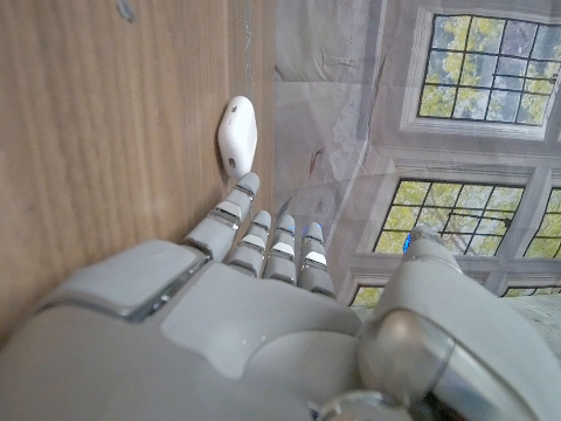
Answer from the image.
<question>dist the small white remote seen at x=237, y=132 to pixel x=510, y=392? Tell me briefly.</question>
<answer>Approximately 185 millimeters.</answer>
<question>Depth-wise, pixel x=18, y=263 or the small white remote seen at x=237, y=132: which comes first? Tell me briefly.</question>
<answer>Pixel x=18, y=263 sits closer.</answer>
<question>distance camera pixel x=224, y=55
Tell me briefly.</question>
<answer>Around 206 millimeters.</answer>
<question>Is pixel x=510, y=392 set back farther from the camera than pixel x=36, y=78? (yes/no)</question>
<answer>No.</answer>
<question>Work out whether pixel x=366, y=126 or pixel x=208, y=129 is the more distant one. Tell me briefly.</question>
<answer>The farther one is pixel x=366, y=126.</answer>
